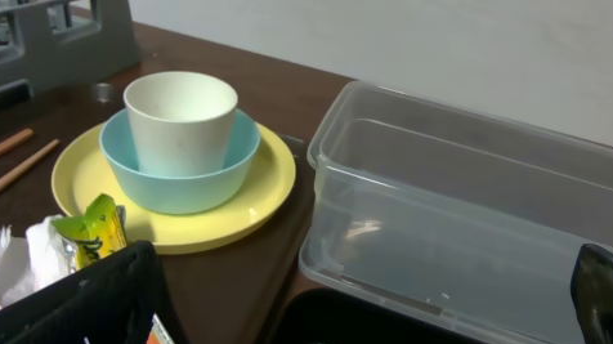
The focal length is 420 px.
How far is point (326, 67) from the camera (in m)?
0.629
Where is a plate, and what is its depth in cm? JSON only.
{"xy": [193, 232], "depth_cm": 30.8}
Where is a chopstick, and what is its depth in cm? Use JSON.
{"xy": [25, 134], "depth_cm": 36.0}
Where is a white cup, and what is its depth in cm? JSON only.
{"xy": [179, 103], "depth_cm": 32.4}
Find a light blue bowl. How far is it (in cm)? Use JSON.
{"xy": [168, 195], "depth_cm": 30.0}
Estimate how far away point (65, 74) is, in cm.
43.2
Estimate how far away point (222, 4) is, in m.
0.616
